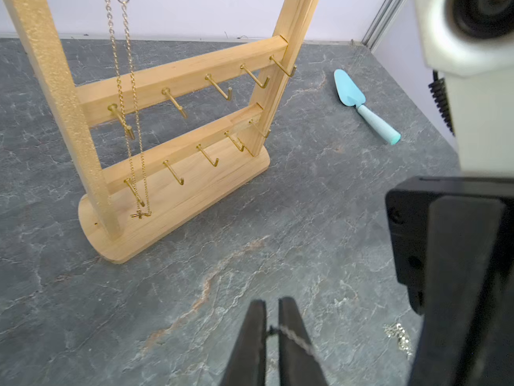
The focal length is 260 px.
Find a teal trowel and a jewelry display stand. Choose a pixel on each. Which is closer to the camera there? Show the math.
Teal trowel: pixel (351, 95), depth ≈ 58.1 cm
Jewelry display stand: pixel (207, 179), depth ≈ 36.1 cm
Comparison: 36.1 < 58.1
Answer: jewelry display stand
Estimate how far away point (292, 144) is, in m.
0.461
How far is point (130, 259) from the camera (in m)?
0.293
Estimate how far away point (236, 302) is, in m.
0.299
